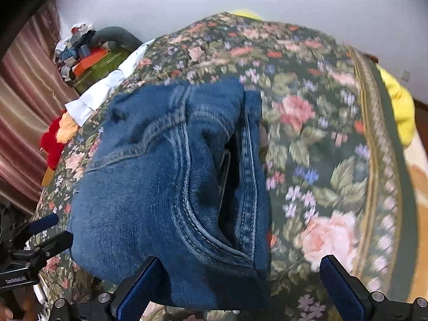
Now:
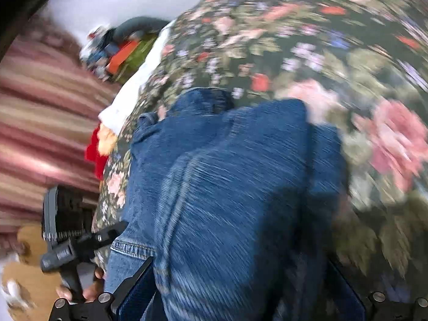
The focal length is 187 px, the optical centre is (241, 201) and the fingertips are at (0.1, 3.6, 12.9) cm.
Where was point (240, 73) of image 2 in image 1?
[211, 80]
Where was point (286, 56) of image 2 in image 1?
[240, 75]
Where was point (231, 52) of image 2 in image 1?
[205, 69]
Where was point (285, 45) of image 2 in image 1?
[240, 70]
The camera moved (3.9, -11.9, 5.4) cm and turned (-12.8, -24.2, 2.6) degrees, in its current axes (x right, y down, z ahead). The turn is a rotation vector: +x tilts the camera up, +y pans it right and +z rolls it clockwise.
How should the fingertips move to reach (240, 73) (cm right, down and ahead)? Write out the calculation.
Same point in image 1: (211, 80)
Lens distortion: too large to triangulate
Depth ≈ 14.4 cm
Right of the camera ≈ -0.1 cm
Down from the camera ≈ -11.9 cm
From the fingertips = (right, down, depth) - fingertips = (-0.1, -11.9, 14.4) - (0.1, 3.6, 12.9) = (-0.2, -15.5, 1.5) cm
If I closed now, would that point be between the fingertips? no
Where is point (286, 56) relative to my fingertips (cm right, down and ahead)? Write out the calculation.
Same point in image 1: (240, 75)
Lens distortion: too large to triangulate
Depth ≈ 11.2 cm
Right of the camera ≈ 3.7 cm
Down from the camera ≈ -11.6 cm
From the fingertips = (right, down, depth) - fingertips = (3.7, -11.6, 11.2) - (0.1, 3.6, 12.9) = (3.6, -15.2, -1.7) cm
If I closed now, would that point be between the fingertips? no
